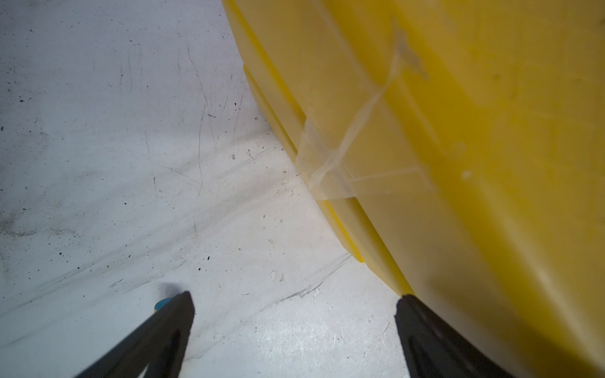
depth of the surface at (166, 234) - 0.252 metres
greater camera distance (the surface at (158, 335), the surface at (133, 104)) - the surface at (133, 104)
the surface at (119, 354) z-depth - 0.061 metres
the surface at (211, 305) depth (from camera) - 0.250 metres
